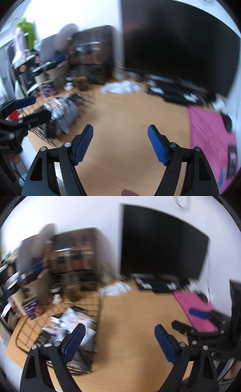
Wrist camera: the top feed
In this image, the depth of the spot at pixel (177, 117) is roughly 0.302 m.
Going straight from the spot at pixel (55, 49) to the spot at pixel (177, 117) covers 0.735 m.
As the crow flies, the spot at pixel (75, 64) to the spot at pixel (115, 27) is 0.312 m.
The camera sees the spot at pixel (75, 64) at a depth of 0.470 m.
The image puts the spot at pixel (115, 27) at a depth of 0.398 m.
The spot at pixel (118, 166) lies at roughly 0.191 m from the camera.
